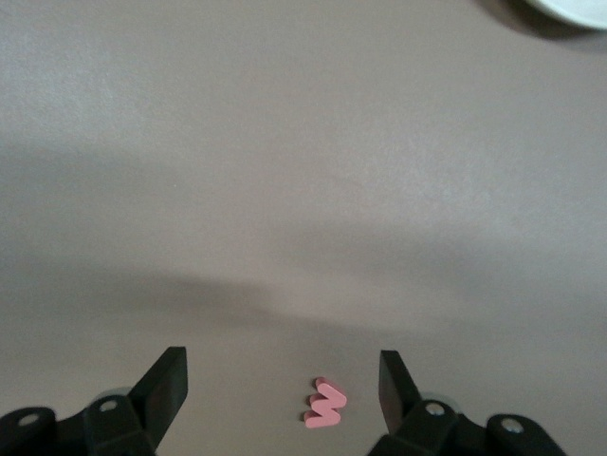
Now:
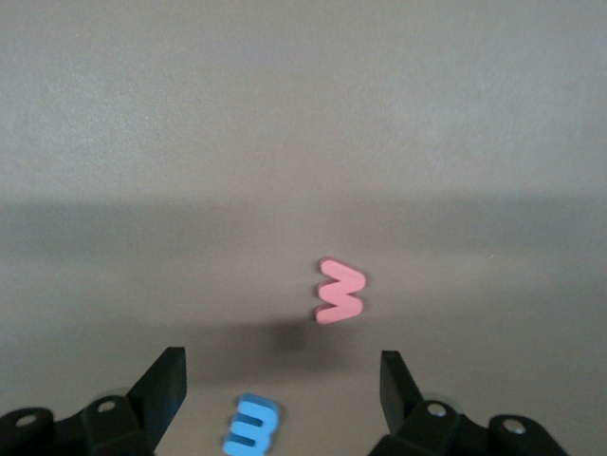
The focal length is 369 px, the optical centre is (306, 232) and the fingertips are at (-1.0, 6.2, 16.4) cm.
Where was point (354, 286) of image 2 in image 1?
[338, 404]
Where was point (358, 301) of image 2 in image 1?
[338, 415]
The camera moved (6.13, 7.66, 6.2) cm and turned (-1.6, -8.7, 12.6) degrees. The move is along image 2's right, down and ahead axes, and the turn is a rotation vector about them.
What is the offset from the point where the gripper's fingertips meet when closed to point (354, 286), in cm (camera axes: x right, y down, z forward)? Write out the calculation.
Match in image 1: (338, 404)
Lens distortion: small
Corrected for the turn = (338, 404) rotated by (1.6, 8.7, -12.6) degrees = (431, 380)
Parallax in y = 380 − 286 = 94 px
Pixels from centre = 380 − 232 = 148 px
Depth = (focal length × move down − pixels from centre × move ahead) / parallax = (369 × 7.66 − 148 × 6.2) / 94 = (2826.54 − 917.6) / 94 = 1908.94 / 94 = 20.3 cm
Right of the camera = (x − centre x) × depth / focal length = (354 − 306) × 20.3 / 369 = 2.6 cm
Down from the camera = (y − centre y) × depth / focal length = (286 − 232) × 20.3 / 369 = 3.0 cm
Offset = (right, down, depth) − fingertips = (2.6, 3.0, 20.3) − (-1.0, 6.2, 16.4) = (3.6, -3.2, 3.9) cm
Between the fingers? no
